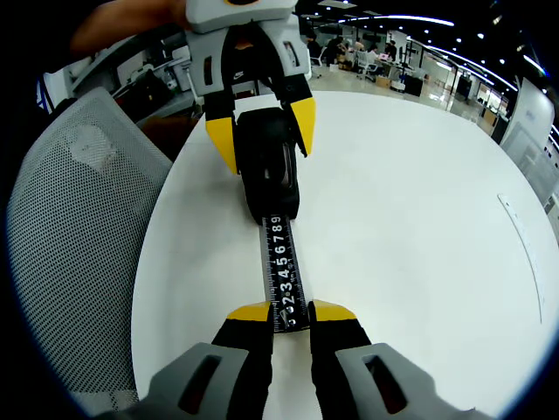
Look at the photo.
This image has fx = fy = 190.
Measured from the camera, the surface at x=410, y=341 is 3.8 inches away.
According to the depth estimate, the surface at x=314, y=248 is 6.1 inches from the camera.
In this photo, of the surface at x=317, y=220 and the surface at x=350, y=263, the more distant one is the surface at x=317, y=220.
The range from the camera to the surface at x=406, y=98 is 104.6 inches.
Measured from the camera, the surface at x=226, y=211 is 7.2 inches away.
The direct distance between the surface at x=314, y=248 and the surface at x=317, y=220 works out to 1.2 inches.
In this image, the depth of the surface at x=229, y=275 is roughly 5.6 inches.
